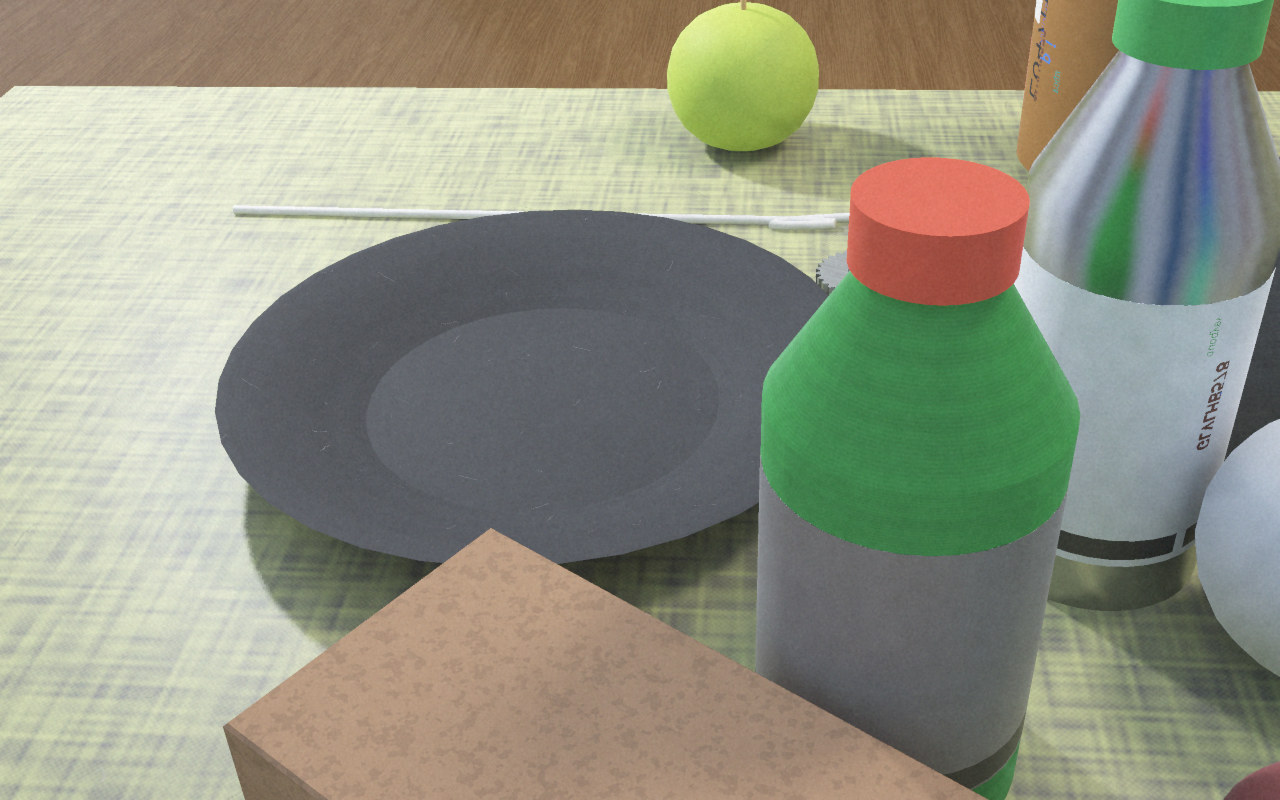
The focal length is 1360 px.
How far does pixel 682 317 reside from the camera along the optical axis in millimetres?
453

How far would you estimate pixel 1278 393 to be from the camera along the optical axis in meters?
0.373

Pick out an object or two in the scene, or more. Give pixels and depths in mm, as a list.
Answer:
- plate [517,385]: 428 mm

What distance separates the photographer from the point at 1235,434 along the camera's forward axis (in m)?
0.380

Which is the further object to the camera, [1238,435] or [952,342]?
[1238,435]

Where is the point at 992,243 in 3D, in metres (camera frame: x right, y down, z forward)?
(0.058, -0.026, 0.222)

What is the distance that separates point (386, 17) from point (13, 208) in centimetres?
250.9

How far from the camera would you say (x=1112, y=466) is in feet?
1.043

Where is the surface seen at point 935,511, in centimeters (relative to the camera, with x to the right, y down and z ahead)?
(5.1, 1.9, 23.4)

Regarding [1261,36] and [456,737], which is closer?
[456,737]

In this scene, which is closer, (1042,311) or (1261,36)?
(1261,36)

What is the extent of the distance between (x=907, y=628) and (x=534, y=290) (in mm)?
250

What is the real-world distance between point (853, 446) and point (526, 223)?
27.1cm

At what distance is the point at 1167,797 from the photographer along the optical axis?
0.296 metres

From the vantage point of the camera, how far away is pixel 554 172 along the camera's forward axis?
564 mm

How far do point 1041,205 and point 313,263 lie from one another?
294 millimetres

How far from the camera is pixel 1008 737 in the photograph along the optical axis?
11.01 inches

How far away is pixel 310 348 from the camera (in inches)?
17.02
